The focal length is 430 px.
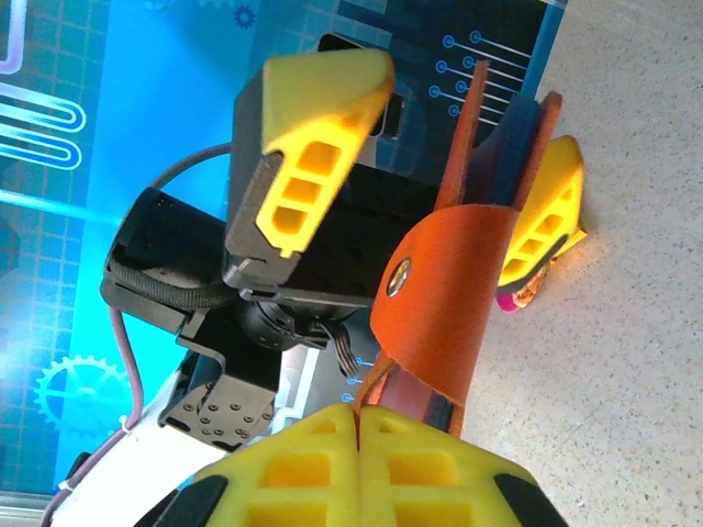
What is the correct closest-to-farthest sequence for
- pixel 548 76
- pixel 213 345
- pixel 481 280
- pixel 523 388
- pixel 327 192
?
pixel 481 280 < pixel 327 192 < pixel 213 345 < pixel 523 388 < pixel 548 76

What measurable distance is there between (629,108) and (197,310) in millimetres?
455

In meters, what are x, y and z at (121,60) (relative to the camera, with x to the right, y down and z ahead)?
(-0.322, -0.287, 0.591)

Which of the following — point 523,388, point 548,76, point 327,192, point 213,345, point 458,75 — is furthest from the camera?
point 458,75

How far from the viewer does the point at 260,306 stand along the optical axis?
234 mm

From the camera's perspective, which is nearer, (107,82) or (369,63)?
(369,63)

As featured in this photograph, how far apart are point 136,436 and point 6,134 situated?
0.540m

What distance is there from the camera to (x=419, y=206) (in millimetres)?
210

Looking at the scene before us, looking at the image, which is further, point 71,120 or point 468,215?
point 71,120

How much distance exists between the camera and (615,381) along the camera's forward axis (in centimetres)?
37.7

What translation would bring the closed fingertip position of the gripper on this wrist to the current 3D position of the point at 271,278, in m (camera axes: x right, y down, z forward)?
(-0.030, -0.031, 0.058)

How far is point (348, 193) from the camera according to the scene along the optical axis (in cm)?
19.2

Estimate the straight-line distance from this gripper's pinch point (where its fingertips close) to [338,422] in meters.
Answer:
0.014

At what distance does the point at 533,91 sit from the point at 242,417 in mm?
617

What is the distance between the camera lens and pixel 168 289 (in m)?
0.228

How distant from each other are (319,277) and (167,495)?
27.1 cm

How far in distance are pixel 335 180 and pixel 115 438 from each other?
308mm

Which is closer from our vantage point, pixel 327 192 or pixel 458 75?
pixel 327 192

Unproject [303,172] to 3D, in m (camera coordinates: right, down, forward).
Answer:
(-0.014, -0.027, 0.121)

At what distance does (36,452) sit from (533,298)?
83.4 cm

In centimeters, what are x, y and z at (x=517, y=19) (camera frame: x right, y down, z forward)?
(25.2, -38.0, 65.0)

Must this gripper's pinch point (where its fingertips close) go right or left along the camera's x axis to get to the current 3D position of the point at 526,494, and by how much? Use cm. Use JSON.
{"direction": "right", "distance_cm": 2.2}

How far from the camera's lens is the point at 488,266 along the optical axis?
0.317 ft

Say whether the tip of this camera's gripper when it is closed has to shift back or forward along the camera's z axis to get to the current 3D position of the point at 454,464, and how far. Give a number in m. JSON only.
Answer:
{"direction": "back", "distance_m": 0.026}

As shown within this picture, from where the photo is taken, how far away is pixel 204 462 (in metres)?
0.298

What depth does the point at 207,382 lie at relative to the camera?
0.258 meters

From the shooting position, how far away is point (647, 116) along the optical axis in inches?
16.03
